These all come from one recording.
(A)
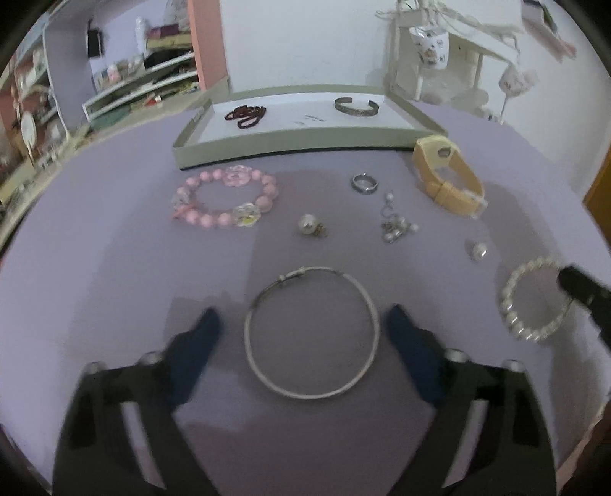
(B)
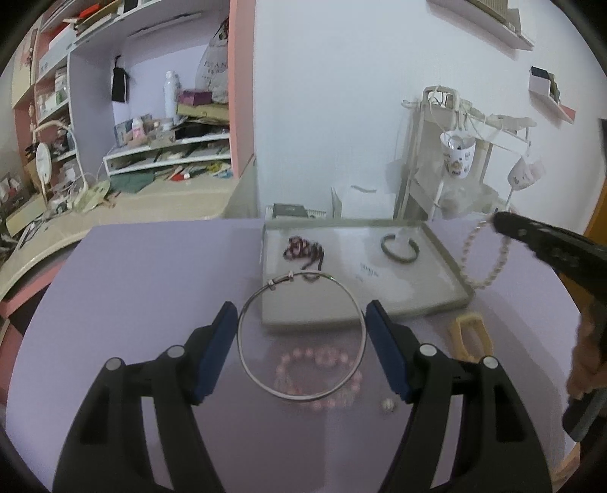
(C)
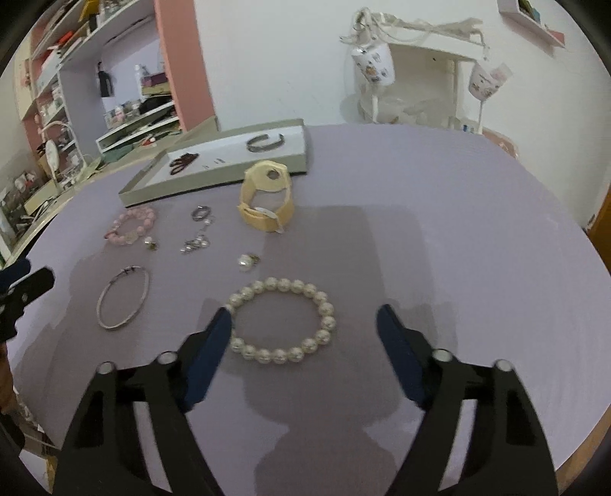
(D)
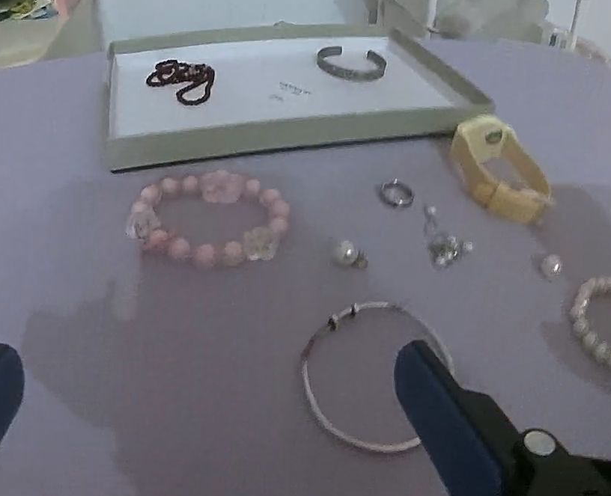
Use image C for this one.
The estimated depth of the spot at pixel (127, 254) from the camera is 8.3 inches.
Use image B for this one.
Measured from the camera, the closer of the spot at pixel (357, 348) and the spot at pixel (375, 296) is the spot at pixel (357, 348).
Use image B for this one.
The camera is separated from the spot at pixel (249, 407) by 7.1 inches.
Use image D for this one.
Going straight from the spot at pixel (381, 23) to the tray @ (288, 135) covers 27.6 inches.
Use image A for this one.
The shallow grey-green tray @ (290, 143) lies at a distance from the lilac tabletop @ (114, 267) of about 7.4 inches.
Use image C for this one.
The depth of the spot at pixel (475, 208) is 8.3 inches.
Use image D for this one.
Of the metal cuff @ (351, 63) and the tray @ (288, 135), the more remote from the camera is the metal cuff.
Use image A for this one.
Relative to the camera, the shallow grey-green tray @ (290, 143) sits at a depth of 8.1 inches.
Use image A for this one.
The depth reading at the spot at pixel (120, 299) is 4.8 inches.
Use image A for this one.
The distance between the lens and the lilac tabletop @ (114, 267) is 5.4 inches.
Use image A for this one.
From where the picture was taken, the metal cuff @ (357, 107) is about 11.8 inches away.
